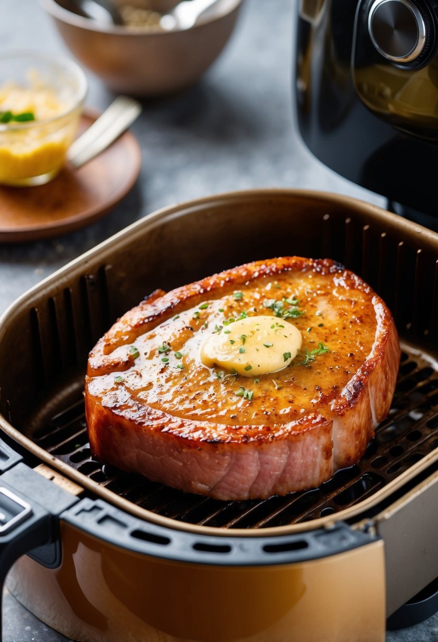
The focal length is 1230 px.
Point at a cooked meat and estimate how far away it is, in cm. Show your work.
Pixel: (242, 393)
Edges: (88, 418), (396, 341)
Apparent span = √((396 - 88)² + (418 - 341)²) = 317 px
Actual span ≈ 14.8 cm
Distance from the camera = focal length × actual span / apparent span = 1230 × 14.8 / 317 = 57.4 cm
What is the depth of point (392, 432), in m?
0.62
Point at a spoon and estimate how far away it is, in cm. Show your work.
Pixel: (104, 130)
Edges: (70, 163), (136, 100)
Apparent span = √((136 - 70)² + (163 - 100)²) = 91 px
Actual span ≈ 6.1 cm
Distance from the camera = focal length × actual span / apparent span = 1230 × 6.1 / 91 = 82.5 cm
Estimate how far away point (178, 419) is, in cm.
55.1
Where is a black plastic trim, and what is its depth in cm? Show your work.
Pixel: (210, 546)
Edges: (61, 516), (377, 538)
Apparent span = √((377 - 61)² + (538 - 516)²) = 317 px
Actual span ≈ 12.2 cm
Distance from the camera = focal length × actual span / apparent span = 1230 × 12.2 / 317 = 47.3 cm
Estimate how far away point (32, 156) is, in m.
0.76
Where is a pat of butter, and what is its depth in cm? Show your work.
Pixel: (253, 345)
Edges: (202, 353), (301, 339)
Apparent span = √((301 - 202)² + (353 - 339)²) = 100 px
Actual span ≈ 4.7 cm
Distance from the camera = focal length × actual span / apparent span = 1230 × 4.7 / 100 = 57.8 cm
